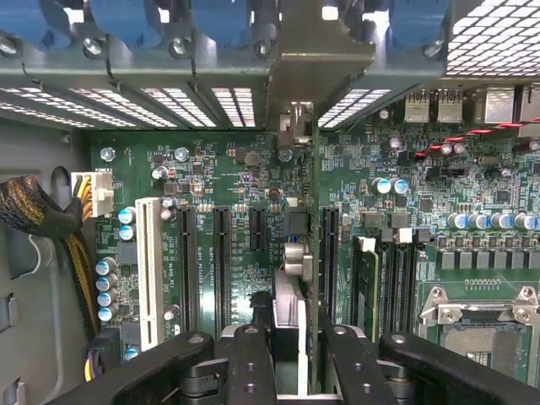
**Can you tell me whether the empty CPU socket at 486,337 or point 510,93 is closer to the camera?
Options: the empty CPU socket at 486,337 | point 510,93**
point 510,93

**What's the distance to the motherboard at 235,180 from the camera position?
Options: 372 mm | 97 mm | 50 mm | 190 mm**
190 mm

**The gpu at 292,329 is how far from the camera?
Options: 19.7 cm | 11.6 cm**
11.6 cm

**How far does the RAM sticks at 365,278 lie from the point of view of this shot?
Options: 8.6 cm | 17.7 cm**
17.7 cm

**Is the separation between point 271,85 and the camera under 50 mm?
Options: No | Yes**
No

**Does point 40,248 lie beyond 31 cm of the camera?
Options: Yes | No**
No

